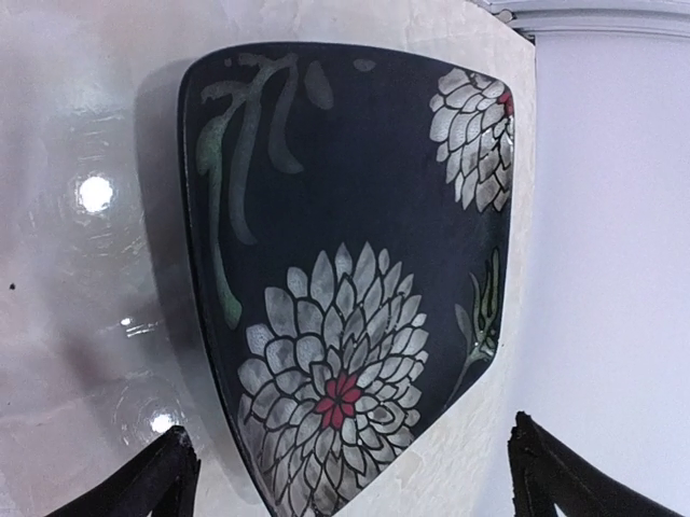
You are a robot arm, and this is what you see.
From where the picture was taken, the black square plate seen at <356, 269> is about 6.1 inches away.
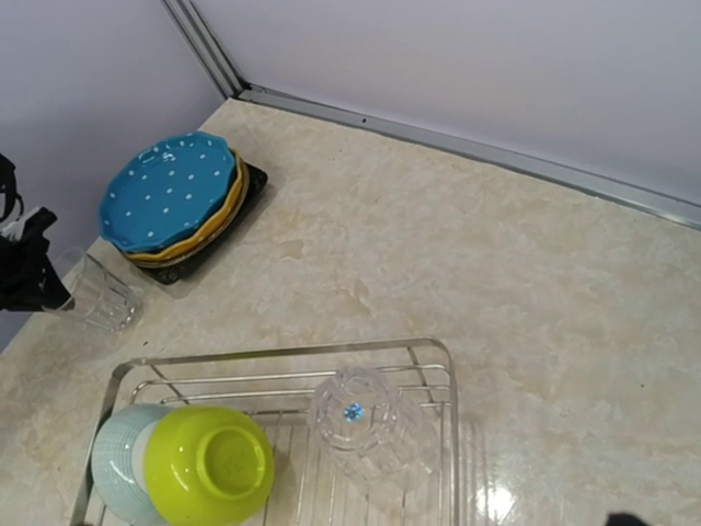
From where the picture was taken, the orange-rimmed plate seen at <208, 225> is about 25.3 inches away.
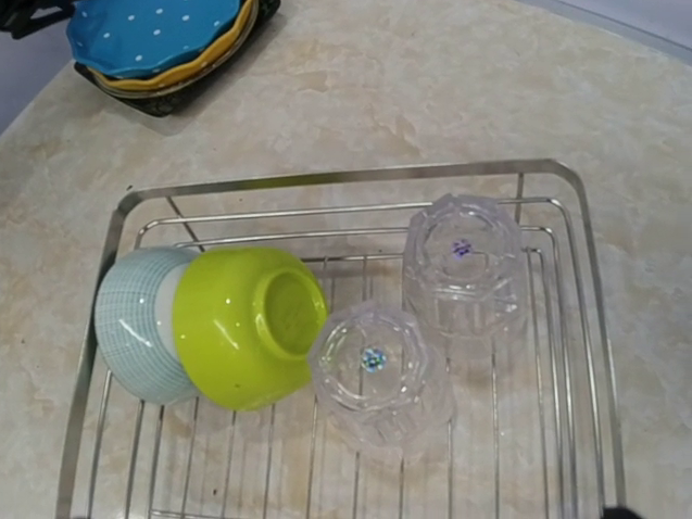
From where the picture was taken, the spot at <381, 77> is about 20.4 inches away.
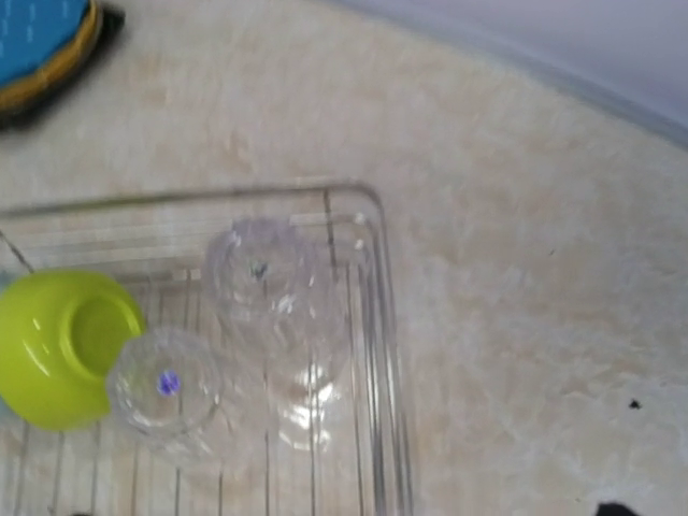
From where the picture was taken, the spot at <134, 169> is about 18.8 inches away.
